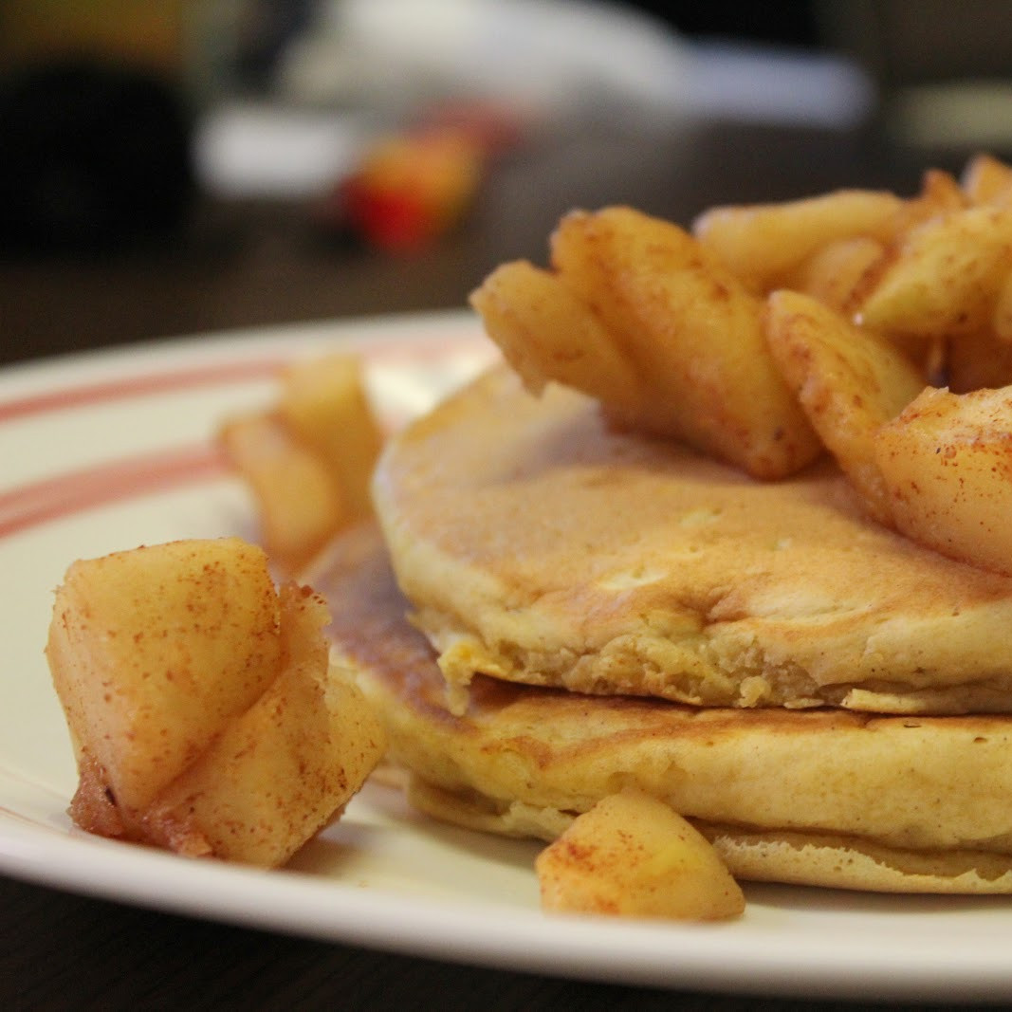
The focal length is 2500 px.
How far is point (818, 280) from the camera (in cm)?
26.8
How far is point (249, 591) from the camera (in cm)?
22.6
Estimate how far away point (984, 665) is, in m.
0.231
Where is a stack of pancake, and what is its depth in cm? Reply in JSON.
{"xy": [918, 657], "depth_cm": 23.0}
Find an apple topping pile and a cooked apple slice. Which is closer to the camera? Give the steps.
Apple topping pile: pixel (895, 343), depth ≈ 26.0 cm
Cooked apple slice: pixel (202, 703), depth ≈ 22.1 cm
Comparison: 22.1 < 26.0
Answer: cooked apple slice
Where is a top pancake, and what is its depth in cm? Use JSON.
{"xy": [899, 612], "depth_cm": 23.1}
